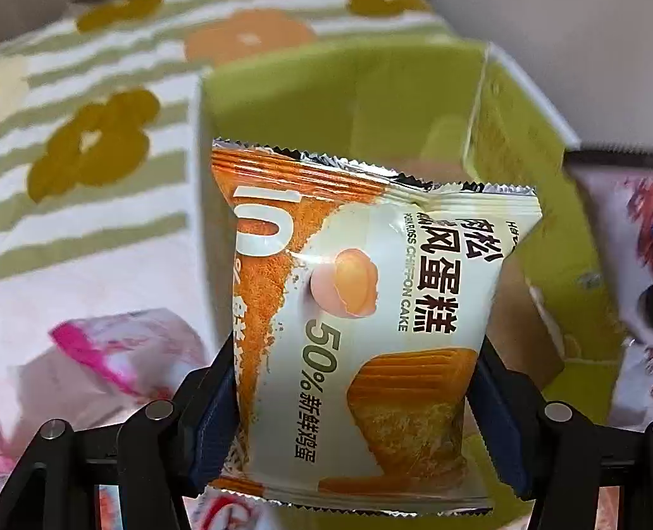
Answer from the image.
- Do you think the spot at pixel column 343, row 81 or the spot at pixel column 455, row 502 is closer to the camera?
- It's the spot at pixel column 455, row 502.
- I'm trying to tell which is farther from the camera, the spot at pixel column 380, row 297 or the open lime-green cardboard box at column 342, row 102.
- The open lime-green cardboard box at column 342, row 102 is the more distant one.
- Distance of the spot at pixel column 144, row 154 from the lens?
- I'd say 59.7 cm.
- Which is further off, the spot at pixel column 452, row 508 or the spot at pixel column 212, row 513?
- That's the spot at pixel column 212, row 513.
- Find the distance between the spot at pixel column 153, row 12 and the camera.
- That's 77.6 cm.
- The spot at pixel column 452, row 508 to the open lime-green cardboard box at column 342, row 102, how far?
- It comes to 29.2 cm.
